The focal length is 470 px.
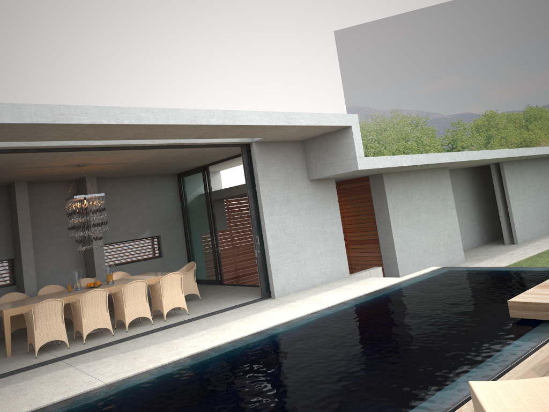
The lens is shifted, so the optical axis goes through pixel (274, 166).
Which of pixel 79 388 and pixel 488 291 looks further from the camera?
pixel 488 291

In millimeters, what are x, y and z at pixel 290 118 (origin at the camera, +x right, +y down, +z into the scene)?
(300, -879, 8693)

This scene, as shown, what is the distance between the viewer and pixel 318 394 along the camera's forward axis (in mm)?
4515

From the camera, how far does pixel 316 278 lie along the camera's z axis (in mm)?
10452

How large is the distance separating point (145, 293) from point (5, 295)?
3.23 m

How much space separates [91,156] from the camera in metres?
8.90

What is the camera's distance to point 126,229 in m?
12.9

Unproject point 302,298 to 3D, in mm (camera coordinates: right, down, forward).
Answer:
(555, 2599, 9349)

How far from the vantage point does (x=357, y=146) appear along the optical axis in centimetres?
976

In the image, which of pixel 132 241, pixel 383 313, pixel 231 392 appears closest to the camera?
pixel 231 392

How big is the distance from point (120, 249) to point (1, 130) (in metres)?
7.37

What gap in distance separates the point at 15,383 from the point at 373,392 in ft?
15.9

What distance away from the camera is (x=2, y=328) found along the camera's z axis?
30.6ft

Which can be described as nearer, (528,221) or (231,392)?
(231,392)

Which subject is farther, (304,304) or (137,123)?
(304,304)

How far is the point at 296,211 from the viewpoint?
34.2 feet

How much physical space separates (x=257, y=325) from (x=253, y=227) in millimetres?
2613

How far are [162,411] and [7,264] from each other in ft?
27.1

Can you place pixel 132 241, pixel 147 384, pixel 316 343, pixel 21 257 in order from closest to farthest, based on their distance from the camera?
pixel 147 384 → pixel 316 343 → pixel 21 257 → pixel 132 241

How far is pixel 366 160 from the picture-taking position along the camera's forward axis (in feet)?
32.4

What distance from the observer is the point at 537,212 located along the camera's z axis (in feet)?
59.9

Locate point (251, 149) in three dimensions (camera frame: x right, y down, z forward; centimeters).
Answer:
(-49, -36, 1004)

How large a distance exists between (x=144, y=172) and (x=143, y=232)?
1783 mm
